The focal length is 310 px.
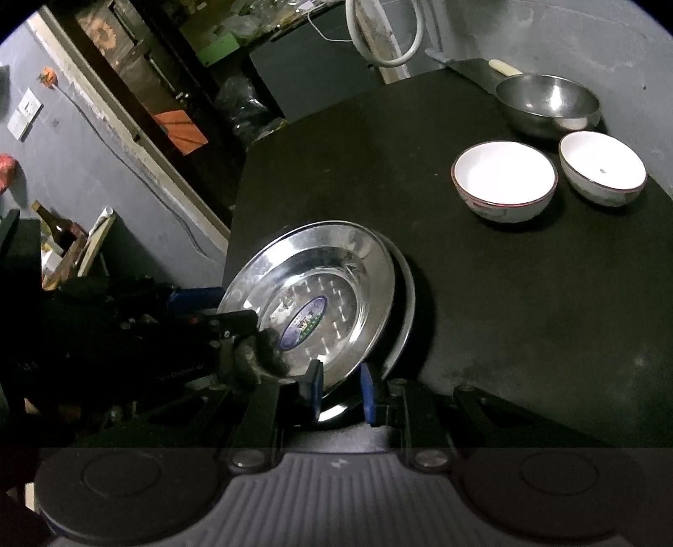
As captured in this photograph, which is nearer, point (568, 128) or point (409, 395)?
point (409, 395)

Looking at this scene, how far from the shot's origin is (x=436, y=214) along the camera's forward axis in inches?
10.37

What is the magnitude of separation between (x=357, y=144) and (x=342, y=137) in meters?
0.041

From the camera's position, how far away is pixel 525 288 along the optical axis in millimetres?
195

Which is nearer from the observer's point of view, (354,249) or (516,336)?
(516,336)

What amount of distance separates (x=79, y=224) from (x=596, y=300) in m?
1.294

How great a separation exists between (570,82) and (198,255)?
1.132m

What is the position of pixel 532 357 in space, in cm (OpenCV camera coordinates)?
(12.1, 4.1, 16.9)

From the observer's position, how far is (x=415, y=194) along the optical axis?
0.288 meters

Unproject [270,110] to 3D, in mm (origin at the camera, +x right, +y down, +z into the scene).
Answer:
(-384, -981, 1454)

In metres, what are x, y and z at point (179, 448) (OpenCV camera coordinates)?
(-0.034, 0.033, 0.054)

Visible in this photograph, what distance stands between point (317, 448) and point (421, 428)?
14.8 centimetres

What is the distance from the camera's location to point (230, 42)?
4.090ft

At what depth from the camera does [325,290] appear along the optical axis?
225mm

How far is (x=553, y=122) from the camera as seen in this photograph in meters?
0.213

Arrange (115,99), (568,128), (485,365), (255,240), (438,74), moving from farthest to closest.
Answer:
1. (115,99)
2. (438,74)
3. (255,240)
4. (568,128)
5. (485,365)

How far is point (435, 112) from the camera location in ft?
1.189

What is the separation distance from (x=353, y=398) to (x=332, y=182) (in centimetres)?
26.4

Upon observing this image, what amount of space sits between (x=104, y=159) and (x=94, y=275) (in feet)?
1.277

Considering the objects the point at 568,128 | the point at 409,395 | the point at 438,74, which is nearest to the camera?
the point at 409,395

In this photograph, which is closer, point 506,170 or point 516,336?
point 516,336

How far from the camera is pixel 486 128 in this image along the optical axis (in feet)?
1.004

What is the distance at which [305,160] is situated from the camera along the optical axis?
0.411m
